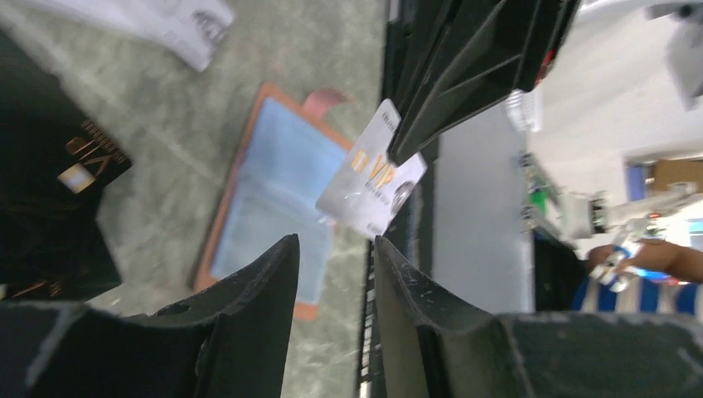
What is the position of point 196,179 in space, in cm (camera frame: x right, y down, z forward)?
(-9.8, -1.4, 22.7)

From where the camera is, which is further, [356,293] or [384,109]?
[356,293]

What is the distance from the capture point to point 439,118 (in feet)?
0.576

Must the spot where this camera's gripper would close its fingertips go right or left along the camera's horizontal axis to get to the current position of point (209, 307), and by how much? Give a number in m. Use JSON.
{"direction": "left", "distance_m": 0.024}

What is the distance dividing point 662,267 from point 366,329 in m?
1.015

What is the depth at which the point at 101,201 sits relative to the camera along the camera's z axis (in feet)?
0.609

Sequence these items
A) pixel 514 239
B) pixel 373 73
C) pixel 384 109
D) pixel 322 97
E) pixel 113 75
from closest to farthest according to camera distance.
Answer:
pixel 384 109
pixel 113 75
pixel 322 97
pixel 373 73
pixel 514 239

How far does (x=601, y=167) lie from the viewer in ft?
6.840

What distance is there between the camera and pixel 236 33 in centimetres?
26.0

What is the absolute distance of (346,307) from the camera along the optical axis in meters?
0.320

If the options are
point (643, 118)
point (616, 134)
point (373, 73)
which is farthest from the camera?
point (616, 134)

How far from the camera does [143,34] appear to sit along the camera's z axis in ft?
0.662

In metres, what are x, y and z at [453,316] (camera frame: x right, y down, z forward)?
(0.020, 0.022, 0.069)

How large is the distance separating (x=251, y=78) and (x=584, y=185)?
2.372 meters

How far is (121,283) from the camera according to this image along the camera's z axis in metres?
0.189

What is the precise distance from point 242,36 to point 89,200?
0.516 feet

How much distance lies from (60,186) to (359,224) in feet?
0.470

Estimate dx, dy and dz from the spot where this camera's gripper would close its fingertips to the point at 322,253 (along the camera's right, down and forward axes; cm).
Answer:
(-1.7, 2.5, 14.3)

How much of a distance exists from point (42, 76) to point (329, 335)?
0.828 ft

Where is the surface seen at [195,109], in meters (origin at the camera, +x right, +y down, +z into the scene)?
(-0.101, -0.059, 0.230)

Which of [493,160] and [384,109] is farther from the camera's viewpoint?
[493,160]

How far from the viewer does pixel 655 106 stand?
1.512 m

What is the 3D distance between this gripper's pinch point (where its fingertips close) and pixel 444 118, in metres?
0.085

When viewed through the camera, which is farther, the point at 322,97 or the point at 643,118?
the point at 643,118

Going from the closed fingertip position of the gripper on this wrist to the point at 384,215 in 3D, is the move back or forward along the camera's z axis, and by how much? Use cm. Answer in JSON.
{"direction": "forward", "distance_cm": 5.2}

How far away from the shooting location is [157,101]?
213mm

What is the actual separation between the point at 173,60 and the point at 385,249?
19.0 centimetres
